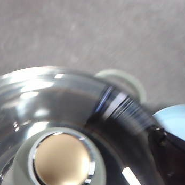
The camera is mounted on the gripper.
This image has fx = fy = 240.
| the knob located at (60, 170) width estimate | 4.0 centimetres |
